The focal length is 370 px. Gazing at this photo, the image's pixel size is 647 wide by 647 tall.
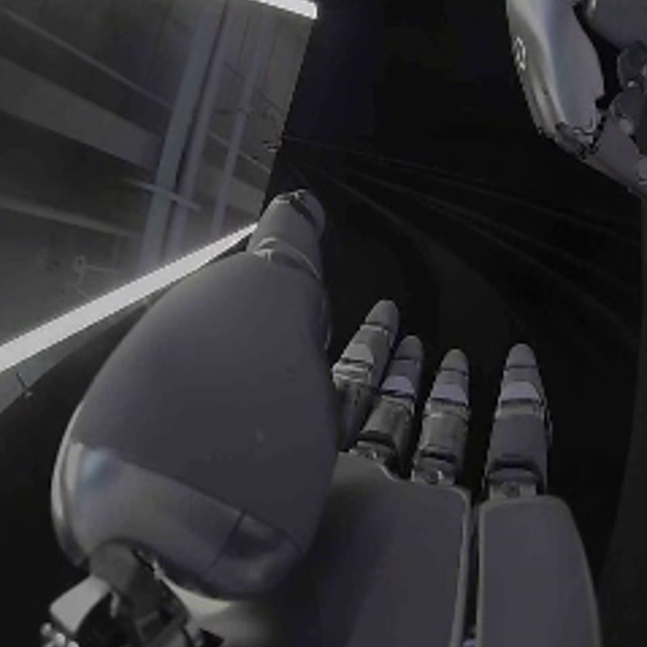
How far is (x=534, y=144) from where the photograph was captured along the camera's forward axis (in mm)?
945

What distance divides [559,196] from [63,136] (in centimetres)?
233.0

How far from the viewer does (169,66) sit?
1.962m

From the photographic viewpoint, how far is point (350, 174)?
1.204 metres

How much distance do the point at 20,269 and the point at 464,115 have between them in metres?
2.445

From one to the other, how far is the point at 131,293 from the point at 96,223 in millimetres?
774

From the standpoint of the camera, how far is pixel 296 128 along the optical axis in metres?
1.369

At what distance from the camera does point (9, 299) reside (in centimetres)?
174.6

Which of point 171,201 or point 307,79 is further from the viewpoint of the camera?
point 171,201

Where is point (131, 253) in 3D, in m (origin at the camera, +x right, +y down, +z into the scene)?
(-1.238, -0.333, 2.120)

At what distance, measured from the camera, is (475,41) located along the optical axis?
3.316ft

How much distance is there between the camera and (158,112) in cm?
201.2

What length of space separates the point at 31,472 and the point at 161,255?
1.609 m

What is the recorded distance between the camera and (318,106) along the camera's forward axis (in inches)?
52.81

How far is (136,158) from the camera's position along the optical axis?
193.8cm

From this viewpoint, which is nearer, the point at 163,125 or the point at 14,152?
the point at 14,152

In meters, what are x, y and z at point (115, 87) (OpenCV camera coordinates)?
(-1.255, -1.106, 1.751)

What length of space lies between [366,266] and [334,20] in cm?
93.9

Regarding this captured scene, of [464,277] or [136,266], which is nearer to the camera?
[464,277]

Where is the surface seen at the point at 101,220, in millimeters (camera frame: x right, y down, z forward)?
(-1366, -469, 1933)

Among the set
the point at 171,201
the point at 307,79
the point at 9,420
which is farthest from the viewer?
the point at 171,201

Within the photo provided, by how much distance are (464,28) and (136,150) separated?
1.884 metres

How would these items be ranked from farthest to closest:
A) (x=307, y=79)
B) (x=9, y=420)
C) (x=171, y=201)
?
(x=171, y=201)
(x=307, y=79)
(x=9, y=420)
